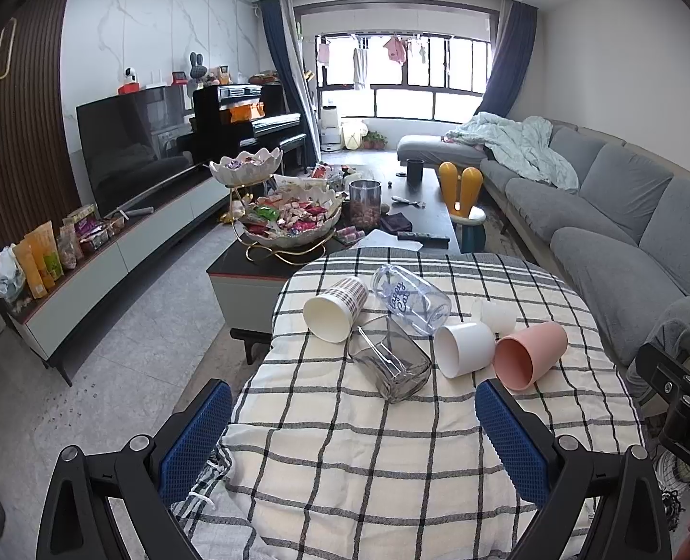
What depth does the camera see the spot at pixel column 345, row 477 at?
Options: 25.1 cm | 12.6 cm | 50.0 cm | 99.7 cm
25.1 cm

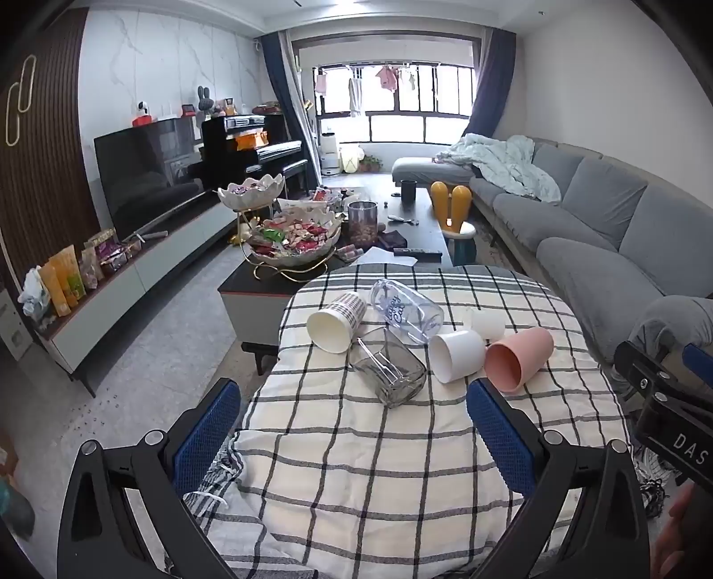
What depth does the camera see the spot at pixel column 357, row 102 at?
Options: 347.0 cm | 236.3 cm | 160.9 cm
347.0 cm

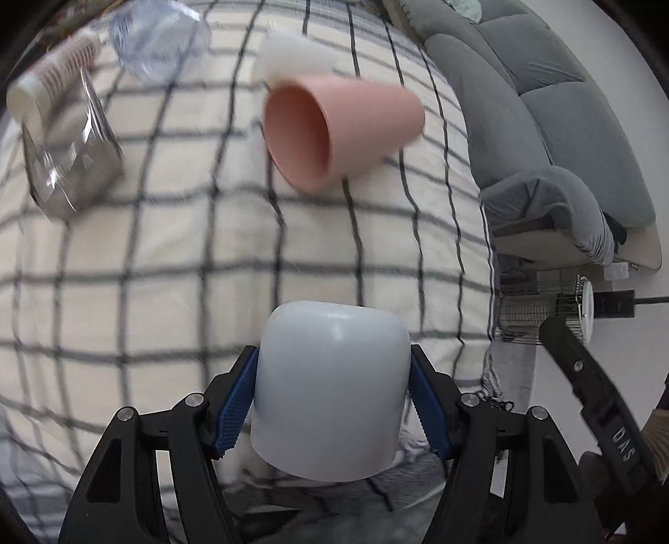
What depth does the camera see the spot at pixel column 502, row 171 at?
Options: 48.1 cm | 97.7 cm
48.1 cm

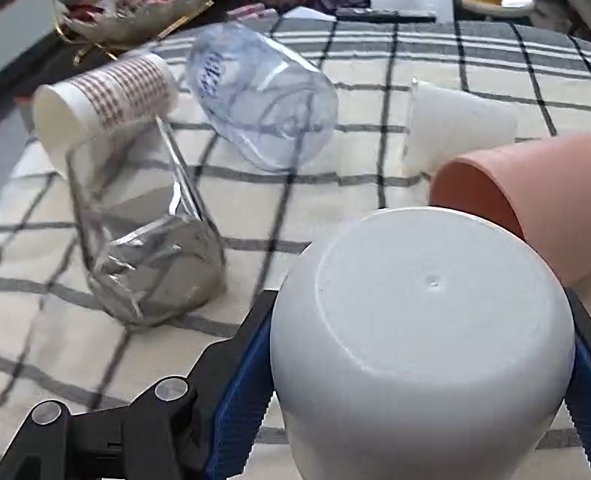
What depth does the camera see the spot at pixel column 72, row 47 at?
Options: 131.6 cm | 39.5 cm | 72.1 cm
72.1 cm

